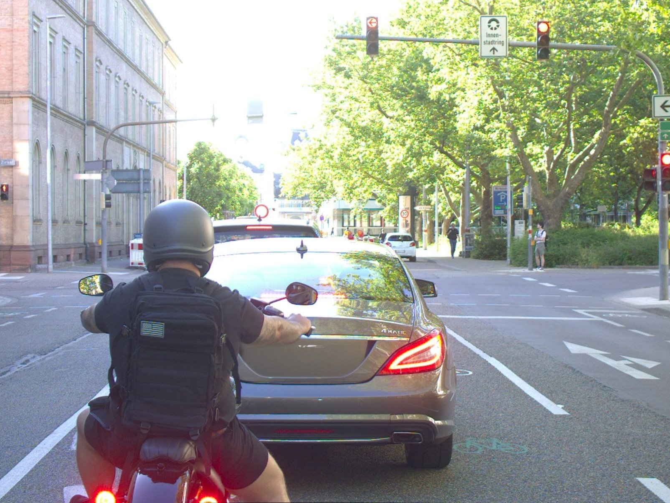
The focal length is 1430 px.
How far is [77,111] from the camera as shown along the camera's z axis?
2150 inches

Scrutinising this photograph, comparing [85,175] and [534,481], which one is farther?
[85,175]

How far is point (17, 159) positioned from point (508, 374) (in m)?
35.4

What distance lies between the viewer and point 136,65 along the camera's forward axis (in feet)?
233

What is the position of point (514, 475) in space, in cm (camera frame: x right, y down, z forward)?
(110, 137, 884)

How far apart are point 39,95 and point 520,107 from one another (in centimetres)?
1867

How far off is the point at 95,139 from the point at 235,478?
5609 cm

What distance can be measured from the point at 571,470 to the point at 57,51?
4436 centimetres

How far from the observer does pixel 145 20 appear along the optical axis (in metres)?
75.6

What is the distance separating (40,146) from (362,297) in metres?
41.1

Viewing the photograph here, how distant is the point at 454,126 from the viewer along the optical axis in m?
69.8

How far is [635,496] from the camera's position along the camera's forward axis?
834cm

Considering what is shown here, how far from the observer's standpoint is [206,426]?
192 inches

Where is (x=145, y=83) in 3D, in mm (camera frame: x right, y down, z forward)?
(-9886, -8736, 74905)

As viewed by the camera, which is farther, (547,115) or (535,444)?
(547,115)

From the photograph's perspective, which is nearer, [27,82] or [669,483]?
[669,483]

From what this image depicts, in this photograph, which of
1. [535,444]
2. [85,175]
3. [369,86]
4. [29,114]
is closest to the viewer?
[535,444]

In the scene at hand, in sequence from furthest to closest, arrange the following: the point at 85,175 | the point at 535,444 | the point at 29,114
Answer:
1. the point at 85,175
2. the point at 29,114
3. the point at 535,444

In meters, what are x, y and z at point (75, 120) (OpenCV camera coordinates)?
(-10.00, -4.99, 55.12)

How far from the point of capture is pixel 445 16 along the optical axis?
52559 mm

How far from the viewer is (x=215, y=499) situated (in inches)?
192

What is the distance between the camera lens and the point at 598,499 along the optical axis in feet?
26.9

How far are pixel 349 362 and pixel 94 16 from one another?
52554 millimetres
